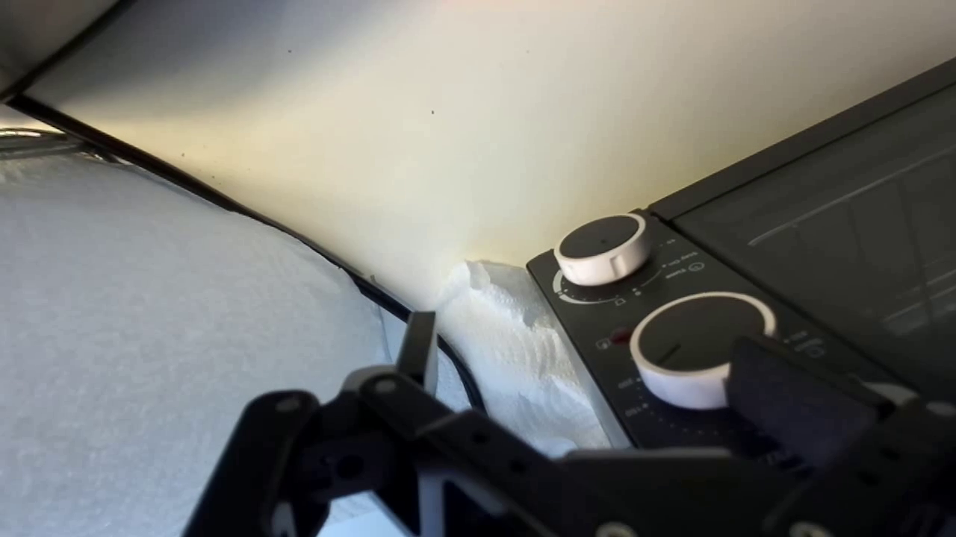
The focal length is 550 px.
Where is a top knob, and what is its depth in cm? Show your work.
Pixel: (602, 250)
Edges: (559, 265), (648, 236)
Apparent size = sqrt((648 - 559)^2 + (265 - 236)^2) = 94 px
True size ≈ 3.9 cm
Distance from the camera = focal length * true size / apparent size = 550 * 3.9 / 94 = 22.8 cm
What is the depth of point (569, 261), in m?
0.235
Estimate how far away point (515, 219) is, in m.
0.306
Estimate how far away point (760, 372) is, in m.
0.143
